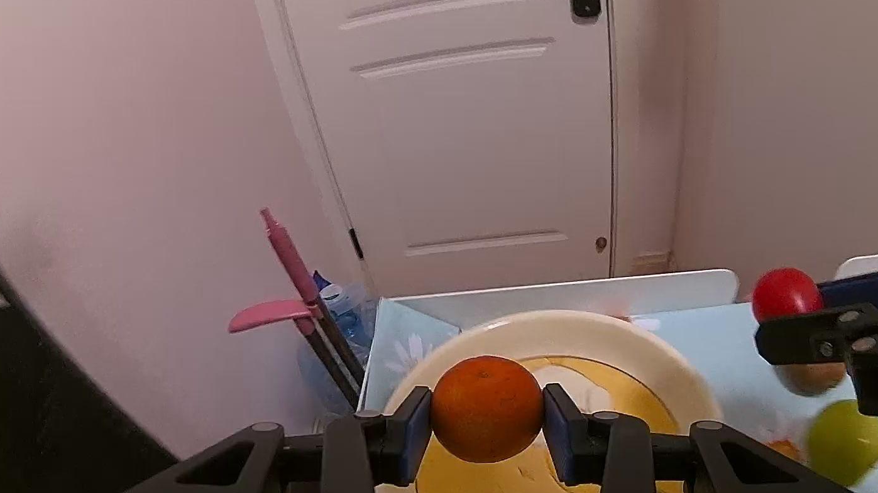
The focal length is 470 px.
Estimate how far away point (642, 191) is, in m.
1.27
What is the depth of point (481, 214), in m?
1.33
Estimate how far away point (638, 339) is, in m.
0.30
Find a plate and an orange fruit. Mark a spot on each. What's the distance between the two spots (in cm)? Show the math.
Plate: at (604, 361), depth ≈ 31.3 cm
Orange fruit: at (486, 404), depth ≈ 12.9 cm
Gap in the image plane ≈ 8.2 cm
Depth gap = 31.3 - 12.9 = 18.4 cm
Total distance = √(gap in the image plane² + depth gap²) = √(8.2² + 18.4²) = 20.1 cm
